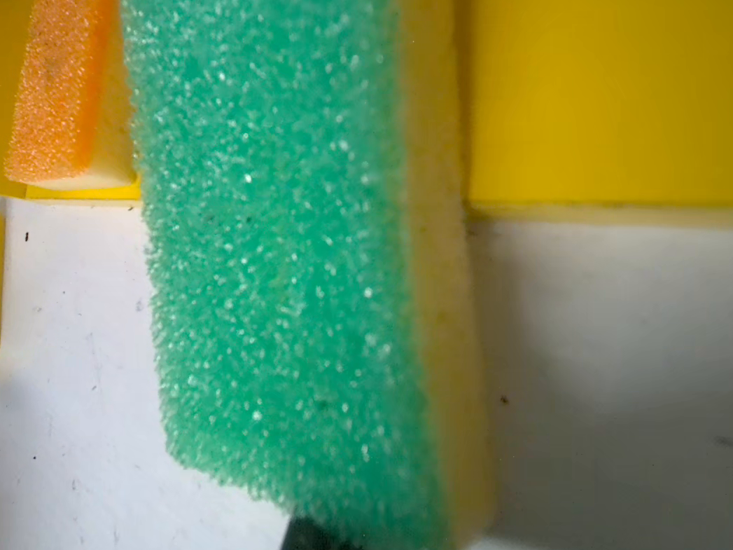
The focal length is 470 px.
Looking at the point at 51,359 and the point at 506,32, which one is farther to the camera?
the point at 51,359

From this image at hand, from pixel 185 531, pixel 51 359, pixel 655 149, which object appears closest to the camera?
pixel 655 149

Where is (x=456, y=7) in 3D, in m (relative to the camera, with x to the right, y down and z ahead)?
(0.015, -0.044, 0.081)

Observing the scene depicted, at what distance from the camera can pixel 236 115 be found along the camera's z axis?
8.4cm

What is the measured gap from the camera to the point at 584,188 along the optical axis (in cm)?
6.8

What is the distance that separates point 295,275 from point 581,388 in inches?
1.87

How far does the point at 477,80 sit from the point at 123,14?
3.28 inches

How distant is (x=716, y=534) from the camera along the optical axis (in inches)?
2.60

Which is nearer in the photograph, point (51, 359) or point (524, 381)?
point (524, 381)

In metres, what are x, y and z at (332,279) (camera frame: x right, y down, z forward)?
(-0.006, 0.001, 0.075)

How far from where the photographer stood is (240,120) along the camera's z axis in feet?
0.274

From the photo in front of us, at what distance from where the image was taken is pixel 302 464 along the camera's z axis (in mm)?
82

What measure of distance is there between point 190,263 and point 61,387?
14.5 centimetres

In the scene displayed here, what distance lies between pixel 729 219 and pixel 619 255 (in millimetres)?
13

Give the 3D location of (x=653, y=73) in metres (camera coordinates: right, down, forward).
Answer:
(0.037, -0.025, 0.064)

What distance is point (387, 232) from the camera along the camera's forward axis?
7.0cm

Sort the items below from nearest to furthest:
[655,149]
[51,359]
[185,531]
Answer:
[655,149] → [185,531] → [51,359]

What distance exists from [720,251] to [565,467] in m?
0.036

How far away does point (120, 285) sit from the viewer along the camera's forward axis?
17.3cm

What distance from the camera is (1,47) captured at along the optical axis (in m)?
0.206

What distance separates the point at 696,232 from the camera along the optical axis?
2.72 inches

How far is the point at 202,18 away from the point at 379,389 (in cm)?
7.3

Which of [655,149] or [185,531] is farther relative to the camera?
[185,531]
